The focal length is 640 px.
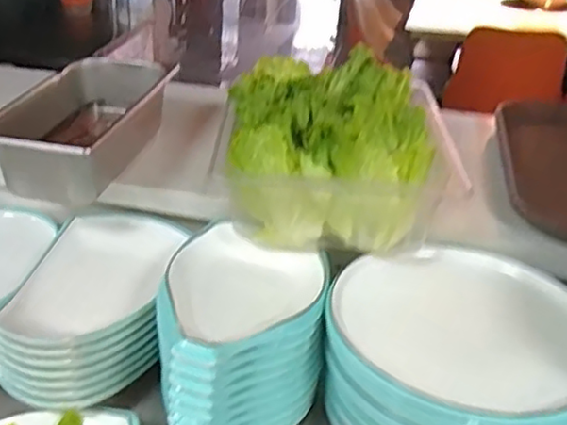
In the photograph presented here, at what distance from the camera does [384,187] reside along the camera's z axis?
0.75 meters

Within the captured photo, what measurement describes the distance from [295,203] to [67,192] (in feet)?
0.96

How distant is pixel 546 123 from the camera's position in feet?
3.99

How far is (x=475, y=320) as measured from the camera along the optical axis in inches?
29.12

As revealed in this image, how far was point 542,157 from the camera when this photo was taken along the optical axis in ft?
4.07

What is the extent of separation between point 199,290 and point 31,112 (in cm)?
39.2

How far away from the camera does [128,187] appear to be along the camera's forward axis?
868 mm

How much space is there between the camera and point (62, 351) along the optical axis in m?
0.62

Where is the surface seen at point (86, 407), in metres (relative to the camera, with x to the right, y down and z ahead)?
(-0.225, 0.223, 0.690)

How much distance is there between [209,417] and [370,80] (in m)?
0.54

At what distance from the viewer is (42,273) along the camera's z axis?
2.526 feet

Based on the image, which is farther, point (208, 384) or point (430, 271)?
point (430, 271)

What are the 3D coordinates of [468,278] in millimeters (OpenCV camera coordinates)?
(195, 74, 746)

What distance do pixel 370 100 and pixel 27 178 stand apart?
1.530 feet

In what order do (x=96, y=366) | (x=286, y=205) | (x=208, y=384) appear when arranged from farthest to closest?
1. (x=286, y=205)
2. (x=96, y=366)
3. (x=208, y=384)

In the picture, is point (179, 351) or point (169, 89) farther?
point (169, 89)

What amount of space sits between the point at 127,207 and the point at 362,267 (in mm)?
327

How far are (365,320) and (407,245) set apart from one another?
10.2cm

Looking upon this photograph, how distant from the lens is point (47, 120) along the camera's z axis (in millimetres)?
926

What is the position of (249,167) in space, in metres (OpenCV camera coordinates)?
(-0.043, -0.053, 0.754)

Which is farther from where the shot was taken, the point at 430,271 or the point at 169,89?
the point at 169,89

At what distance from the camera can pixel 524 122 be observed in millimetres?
1214

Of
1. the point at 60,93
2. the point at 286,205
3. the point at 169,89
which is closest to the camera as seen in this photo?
the point at 286,205
